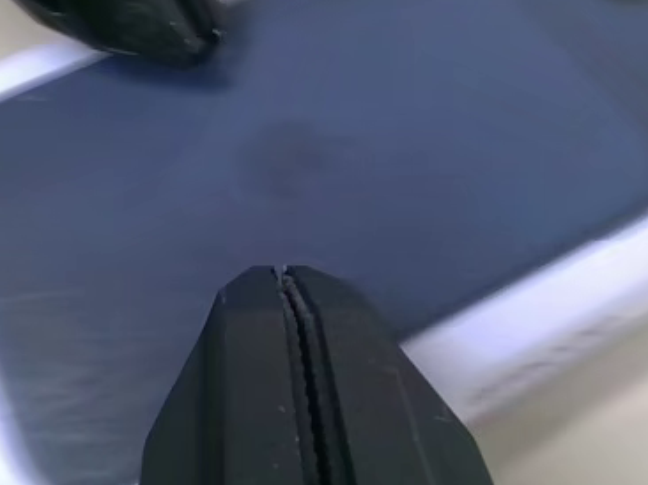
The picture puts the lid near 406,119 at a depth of 11.9 centimeters.
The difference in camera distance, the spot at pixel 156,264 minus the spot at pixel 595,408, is -2.1 centimeters.
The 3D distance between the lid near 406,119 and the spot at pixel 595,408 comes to 5.9 centimeters.
